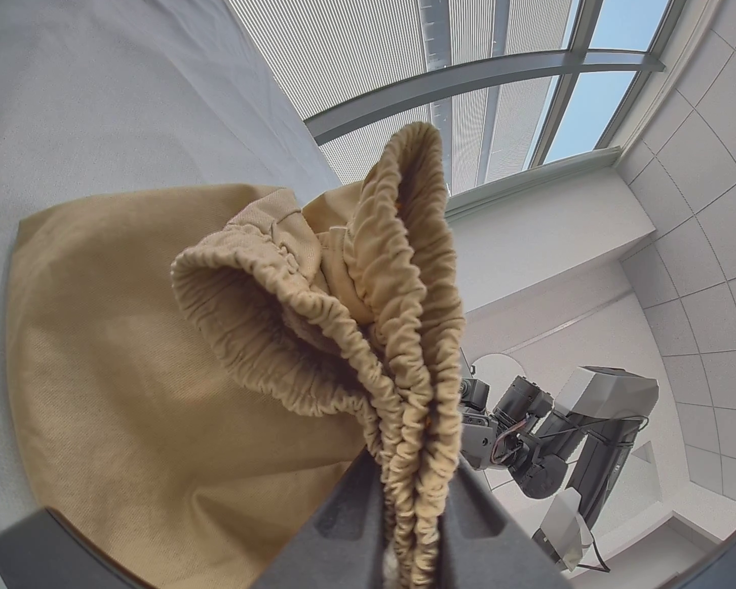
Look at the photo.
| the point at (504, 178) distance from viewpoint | 181 centimetres |
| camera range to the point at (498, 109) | 133 centimetres |
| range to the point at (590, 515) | 22 centimetres |
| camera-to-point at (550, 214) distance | 185 centimetres |
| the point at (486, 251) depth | 195 centimetres |
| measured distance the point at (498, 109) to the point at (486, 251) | 105 centimetres |
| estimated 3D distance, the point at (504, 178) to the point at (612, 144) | 143 centimetres |
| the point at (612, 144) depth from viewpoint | 171 centimetres |
